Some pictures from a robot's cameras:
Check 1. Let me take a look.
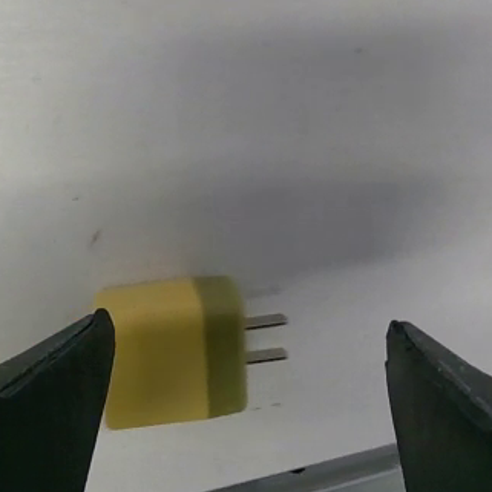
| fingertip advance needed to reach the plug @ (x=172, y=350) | 1.0 centimetres. |
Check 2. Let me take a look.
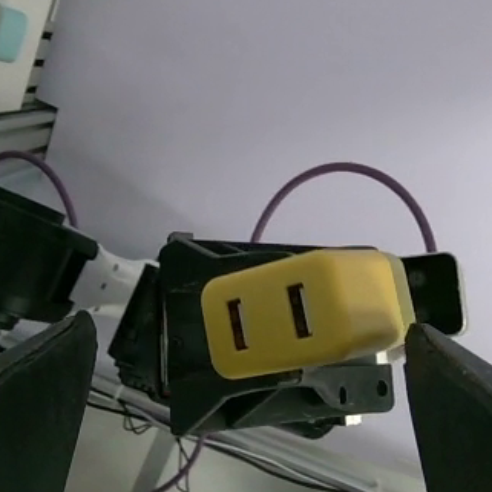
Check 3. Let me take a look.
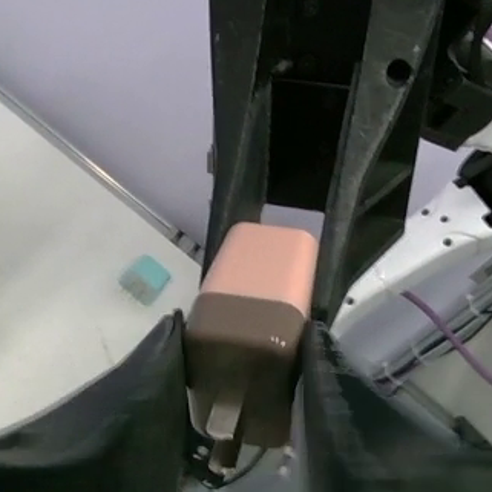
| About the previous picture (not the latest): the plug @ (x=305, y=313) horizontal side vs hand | Right. |
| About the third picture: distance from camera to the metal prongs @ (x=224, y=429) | 13.4 centimetres. |
